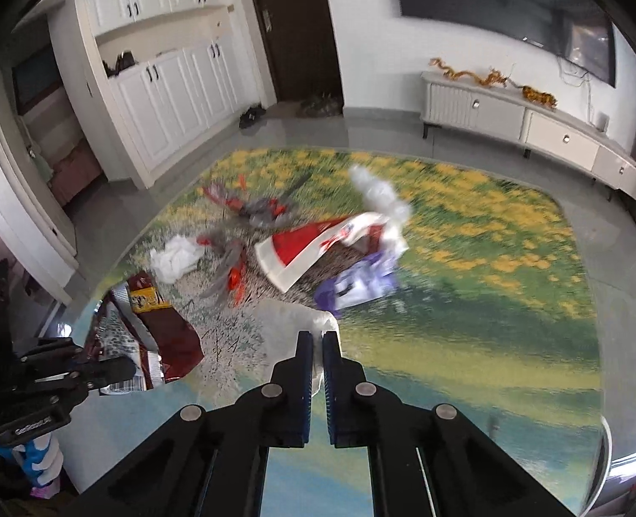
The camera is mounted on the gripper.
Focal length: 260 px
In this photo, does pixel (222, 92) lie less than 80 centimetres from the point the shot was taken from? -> No.
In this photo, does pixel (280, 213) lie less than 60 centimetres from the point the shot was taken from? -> Yes.
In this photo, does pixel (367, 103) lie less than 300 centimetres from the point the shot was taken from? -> Yes.
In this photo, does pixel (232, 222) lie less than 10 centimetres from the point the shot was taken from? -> No.
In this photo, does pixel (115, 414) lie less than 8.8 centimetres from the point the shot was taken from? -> No.
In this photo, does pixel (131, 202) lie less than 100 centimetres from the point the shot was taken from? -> No.
